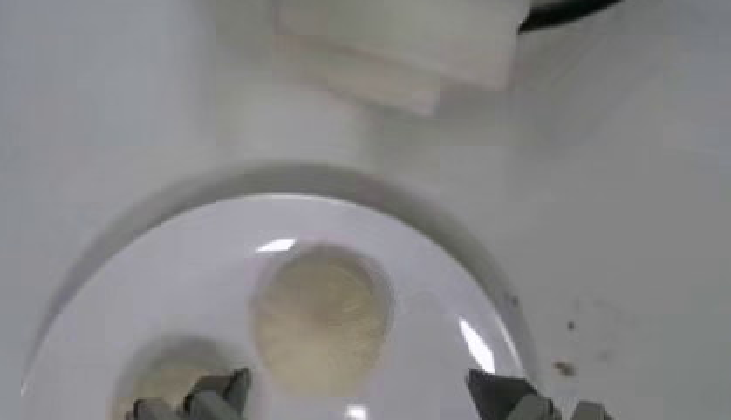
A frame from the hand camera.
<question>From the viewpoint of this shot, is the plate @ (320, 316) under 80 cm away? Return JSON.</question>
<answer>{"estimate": true}</answer>
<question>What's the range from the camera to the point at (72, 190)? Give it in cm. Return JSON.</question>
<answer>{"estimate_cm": 34.8}</answer>
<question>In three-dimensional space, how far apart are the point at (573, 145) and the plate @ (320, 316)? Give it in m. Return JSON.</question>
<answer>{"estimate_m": 0.212}</answer>
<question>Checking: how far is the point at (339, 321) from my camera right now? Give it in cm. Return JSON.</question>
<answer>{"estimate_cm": 36.2}</answer>
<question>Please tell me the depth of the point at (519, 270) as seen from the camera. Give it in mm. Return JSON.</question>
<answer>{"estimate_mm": 393}</answer>
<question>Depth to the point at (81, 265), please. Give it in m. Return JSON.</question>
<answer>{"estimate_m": 0.343}</answer>
